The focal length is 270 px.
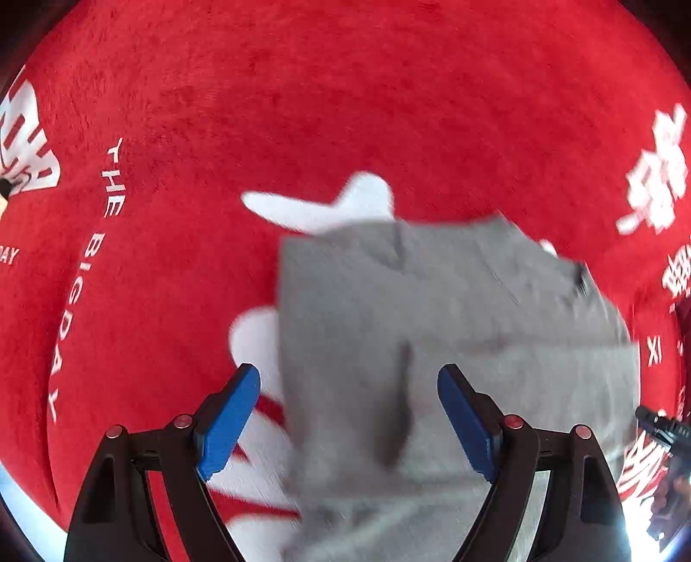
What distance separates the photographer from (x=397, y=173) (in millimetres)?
214

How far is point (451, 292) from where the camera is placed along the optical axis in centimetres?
19.2

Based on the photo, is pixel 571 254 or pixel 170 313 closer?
pixel 170 313

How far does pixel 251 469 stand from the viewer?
0.436ft

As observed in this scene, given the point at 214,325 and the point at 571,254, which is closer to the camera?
the point at 214,325

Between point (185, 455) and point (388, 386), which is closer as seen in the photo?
point (185, 455)

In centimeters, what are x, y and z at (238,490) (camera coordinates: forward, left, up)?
(12.6, 7.0, -13.1)

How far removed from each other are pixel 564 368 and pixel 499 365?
0.324ft

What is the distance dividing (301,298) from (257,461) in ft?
0.36

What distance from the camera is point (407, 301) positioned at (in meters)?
0.18

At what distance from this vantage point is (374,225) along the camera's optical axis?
20.0 cm

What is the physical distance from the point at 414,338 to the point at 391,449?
7.5cm

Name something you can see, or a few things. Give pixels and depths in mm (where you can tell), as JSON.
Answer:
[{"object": "red rug", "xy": [259, 107]}, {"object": "grey cloth", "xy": [432, 329], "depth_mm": 178}]

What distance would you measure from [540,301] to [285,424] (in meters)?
0.25

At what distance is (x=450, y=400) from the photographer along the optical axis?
0.10 metres

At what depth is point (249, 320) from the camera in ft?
0.55

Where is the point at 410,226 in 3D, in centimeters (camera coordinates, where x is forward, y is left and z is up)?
(20.6, -5.2, 5.1)

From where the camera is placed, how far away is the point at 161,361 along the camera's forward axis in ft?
0.49
